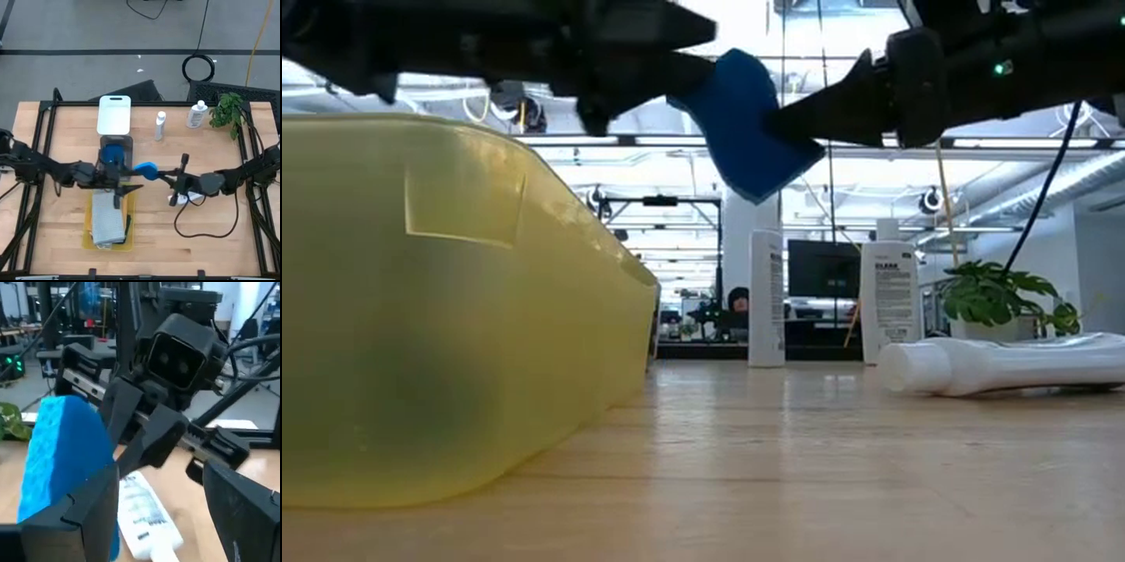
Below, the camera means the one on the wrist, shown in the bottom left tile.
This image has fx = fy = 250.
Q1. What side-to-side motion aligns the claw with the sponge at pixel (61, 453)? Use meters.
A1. 0.042 meters left.

